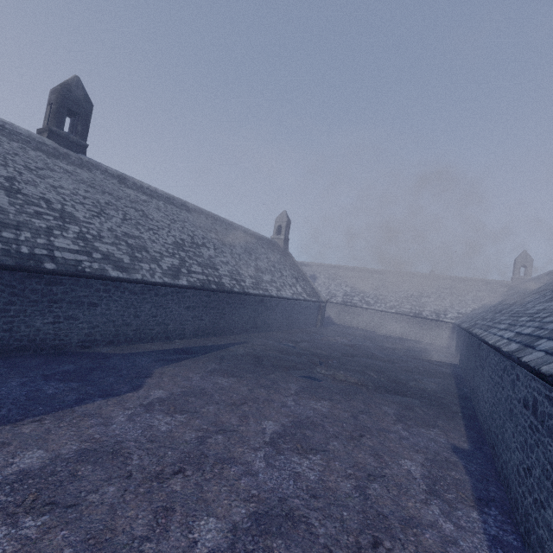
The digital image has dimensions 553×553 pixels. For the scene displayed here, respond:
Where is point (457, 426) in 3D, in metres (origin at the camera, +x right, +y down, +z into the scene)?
(5.87, 4.86, 8.97)

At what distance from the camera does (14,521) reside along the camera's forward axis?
11.6 ft

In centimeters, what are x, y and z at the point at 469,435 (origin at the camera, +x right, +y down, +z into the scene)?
(590, 485, 845)

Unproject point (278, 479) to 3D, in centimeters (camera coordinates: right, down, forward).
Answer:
(4, 375, 512)

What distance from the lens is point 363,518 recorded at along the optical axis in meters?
4.50

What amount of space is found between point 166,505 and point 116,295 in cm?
922

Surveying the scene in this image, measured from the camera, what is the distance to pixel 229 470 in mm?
5137

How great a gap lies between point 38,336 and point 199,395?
608 cm

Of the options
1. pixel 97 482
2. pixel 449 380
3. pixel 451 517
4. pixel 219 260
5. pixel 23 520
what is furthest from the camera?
pixel 219 260

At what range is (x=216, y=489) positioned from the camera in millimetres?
4621

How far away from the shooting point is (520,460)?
5.19m

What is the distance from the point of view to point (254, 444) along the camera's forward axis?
240 inches

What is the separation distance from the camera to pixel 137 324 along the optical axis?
12.4 m

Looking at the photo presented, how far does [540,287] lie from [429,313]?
16.2 m

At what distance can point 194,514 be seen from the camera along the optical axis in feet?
13.4

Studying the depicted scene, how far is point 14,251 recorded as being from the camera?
28.9 ft

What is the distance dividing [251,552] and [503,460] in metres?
6.11

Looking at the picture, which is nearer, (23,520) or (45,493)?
(23,520)

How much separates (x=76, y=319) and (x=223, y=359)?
5.85m

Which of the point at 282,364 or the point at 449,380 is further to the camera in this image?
the point at 449,380

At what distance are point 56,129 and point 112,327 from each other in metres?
11.1

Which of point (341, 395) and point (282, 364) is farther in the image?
point (282, 364)

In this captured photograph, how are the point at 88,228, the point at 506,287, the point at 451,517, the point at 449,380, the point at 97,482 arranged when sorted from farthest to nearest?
1. the point at 506,287
2. the point at 449,380
3. the point at 88,228
4. the point at 451,517
5. the point at 97,482
